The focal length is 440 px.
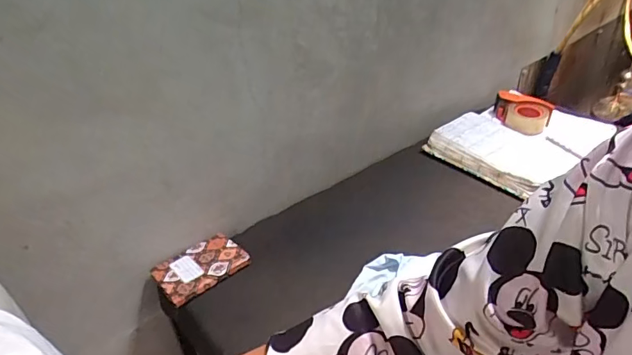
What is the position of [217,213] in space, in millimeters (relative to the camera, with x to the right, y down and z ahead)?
(-193, 70, 865)

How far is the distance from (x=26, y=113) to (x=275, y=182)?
1.566 feet

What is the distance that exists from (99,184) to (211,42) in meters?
0.282

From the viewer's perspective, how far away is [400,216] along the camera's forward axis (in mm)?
899

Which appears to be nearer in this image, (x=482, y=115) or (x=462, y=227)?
(x=462, y=227)

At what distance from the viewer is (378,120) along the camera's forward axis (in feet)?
3.552

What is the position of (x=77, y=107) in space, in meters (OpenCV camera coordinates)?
(-0.343, -0.100, 0.634)

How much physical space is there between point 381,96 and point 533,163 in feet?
1.257

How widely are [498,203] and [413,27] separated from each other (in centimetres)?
43.4

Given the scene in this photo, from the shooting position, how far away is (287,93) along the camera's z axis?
0.878m

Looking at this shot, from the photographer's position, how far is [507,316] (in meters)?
0.302

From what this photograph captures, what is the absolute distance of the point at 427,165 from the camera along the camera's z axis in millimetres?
1027

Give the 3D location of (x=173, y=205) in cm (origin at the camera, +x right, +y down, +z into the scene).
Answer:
(-25.4, 5.0, 78.8)

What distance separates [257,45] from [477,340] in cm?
61.1

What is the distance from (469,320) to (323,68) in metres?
0.672

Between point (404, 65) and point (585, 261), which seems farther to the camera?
point (404, 65)

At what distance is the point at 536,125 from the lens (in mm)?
1132

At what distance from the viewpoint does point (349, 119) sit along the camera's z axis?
1013 millimetres

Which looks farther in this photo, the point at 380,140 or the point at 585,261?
the point at 380,140

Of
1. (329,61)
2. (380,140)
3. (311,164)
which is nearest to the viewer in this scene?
(329,61)

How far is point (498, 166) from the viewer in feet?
3.321

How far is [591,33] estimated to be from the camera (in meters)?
1.507

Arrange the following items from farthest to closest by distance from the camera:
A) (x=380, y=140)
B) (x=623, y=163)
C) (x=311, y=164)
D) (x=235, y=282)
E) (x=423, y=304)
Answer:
(x=380, y=140) > (x=311, y=164) > (x=235, y=282) > (x=423, y=304) > (x=623, y=163)
